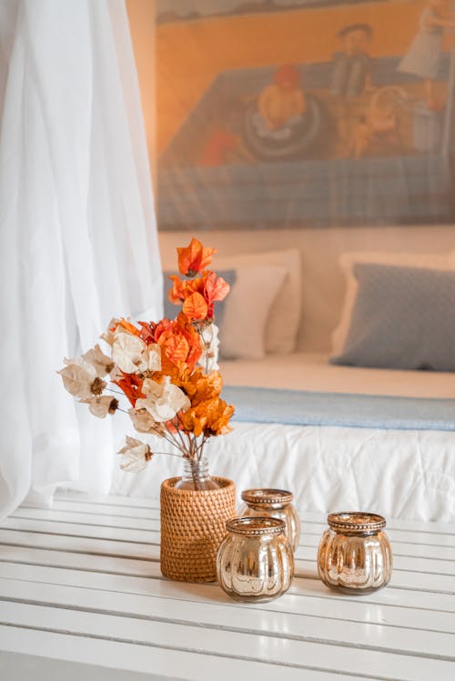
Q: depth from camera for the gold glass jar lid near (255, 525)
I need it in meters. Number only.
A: 1.38
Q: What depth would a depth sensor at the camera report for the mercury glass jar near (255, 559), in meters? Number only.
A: 1.35
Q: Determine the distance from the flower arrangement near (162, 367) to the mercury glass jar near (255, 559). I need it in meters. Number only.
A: 0.23
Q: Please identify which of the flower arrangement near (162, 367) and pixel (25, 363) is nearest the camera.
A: flower arrangement near (162, 367)
